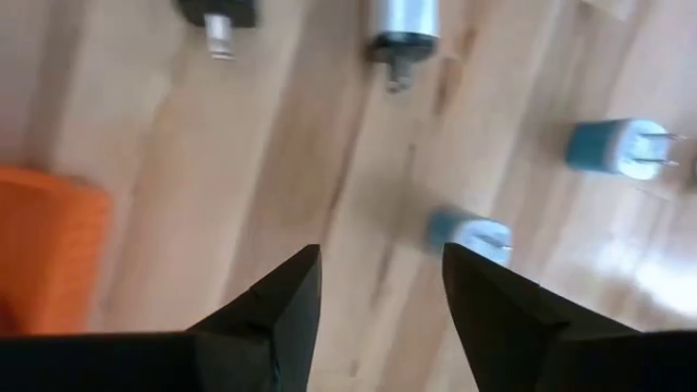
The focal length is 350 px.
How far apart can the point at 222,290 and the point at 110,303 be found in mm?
54

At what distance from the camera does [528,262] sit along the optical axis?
220 mm

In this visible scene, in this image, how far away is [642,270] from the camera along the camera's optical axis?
0.238m

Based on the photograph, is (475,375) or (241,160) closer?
(475,375)

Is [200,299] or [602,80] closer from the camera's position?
[200,299]

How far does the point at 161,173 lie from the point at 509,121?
189 mm

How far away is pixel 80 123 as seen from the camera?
0.531 feet

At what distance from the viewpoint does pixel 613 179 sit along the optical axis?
0.224 m

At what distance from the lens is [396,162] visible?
7.65 inches

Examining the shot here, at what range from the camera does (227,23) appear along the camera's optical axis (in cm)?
14.8

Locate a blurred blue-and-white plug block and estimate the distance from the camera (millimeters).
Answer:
(466,233), 171 millimeters

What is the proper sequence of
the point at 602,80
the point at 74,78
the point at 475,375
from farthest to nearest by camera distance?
1. the point at 602,80
2. the point at 74,78
3. the point at 475,375

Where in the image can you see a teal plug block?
(615, 147)

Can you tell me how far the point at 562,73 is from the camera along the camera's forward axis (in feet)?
0.677

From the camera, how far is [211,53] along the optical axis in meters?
0.169

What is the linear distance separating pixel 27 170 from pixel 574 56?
0.291 metres

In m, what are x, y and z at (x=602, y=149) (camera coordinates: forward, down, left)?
(0.188, -0.026, -0.132)

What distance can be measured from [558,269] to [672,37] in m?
0.161

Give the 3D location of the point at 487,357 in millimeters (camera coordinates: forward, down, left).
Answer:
(79, 36, -29)
